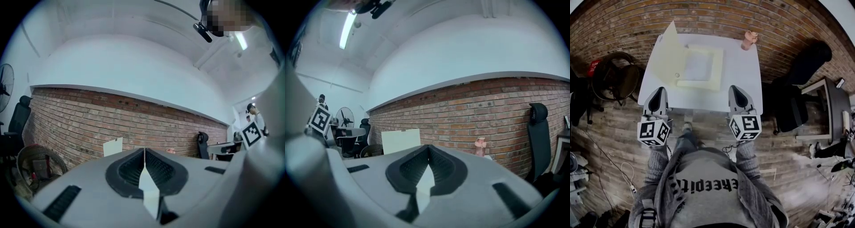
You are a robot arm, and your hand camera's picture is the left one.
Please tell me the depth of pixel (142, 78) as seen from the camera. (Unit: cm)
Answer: 70.7 centimetres
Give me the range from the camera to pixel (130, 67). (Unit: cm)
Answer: 71.2 centimetres
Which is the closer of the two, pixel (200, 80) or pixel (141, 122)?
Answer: pixel (141, 122)
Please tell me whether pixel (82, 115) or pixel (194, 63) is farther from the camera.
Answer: pixel (194, 63)
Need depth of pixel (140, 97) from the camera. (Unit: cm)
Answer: 68.1 centimetres
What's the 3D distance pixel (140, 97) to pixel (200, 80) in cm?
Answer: 145.4 centimetres
